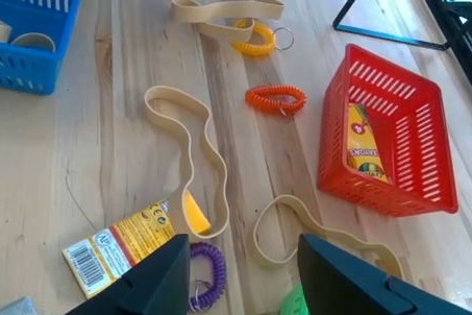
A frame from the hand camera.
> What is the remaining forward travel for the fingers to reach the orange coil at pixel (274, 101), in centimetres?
24.6cm
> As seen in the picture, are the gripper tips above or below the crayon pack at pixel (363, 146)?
below
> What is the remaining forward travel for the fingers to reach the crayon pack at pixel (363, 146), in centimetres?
22.4cm
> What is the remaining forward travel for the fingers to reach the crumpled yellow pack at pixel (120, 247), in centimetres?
9.9cm
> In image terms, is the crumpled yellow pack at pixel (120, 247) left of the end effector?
yes
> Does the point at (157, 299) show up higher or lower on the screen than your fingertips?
lower
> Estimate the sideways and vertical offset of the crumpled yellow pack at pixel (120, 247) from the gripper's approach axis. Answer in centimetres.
left 7.6cm and down 6.0cm
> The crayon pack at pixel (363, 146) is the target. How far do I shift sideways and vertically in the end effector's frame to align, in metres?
right 0.129m and down 0.022m
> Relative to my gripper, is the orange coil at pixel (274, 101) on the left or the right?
right
